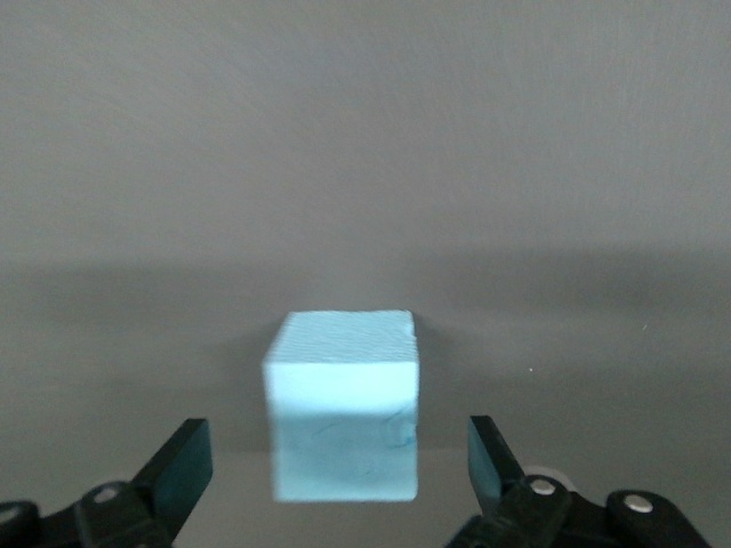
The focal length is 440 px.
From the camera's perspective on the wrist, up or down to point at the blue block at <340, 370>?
up
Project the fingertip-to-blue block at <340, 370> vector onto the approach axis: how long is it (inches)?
around 0.2 in
